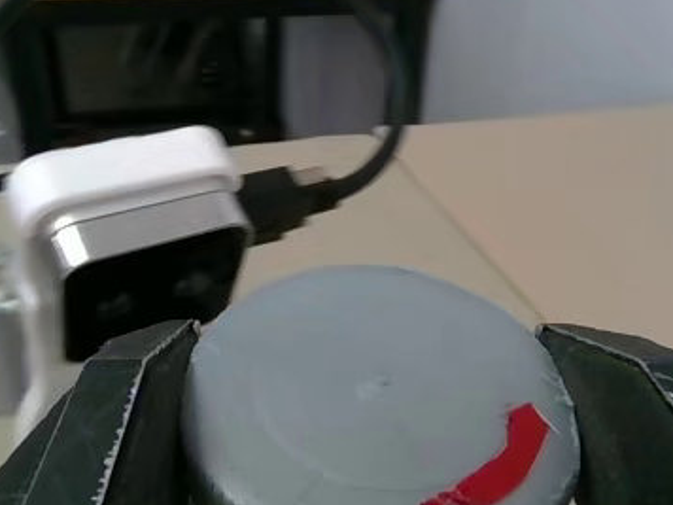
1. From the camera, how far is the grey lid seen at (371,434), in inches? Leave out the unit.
3.2
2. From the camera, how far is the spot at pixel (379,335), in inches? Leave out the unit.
3.7
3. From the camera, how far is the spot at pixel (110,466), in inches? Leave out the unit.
2.5
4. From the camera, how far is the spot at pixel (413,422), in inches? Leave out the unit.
3.2
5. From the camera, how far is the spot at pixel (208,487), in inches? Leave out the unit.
3.0
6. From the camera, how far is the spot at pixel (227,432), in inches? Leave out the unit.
3.2
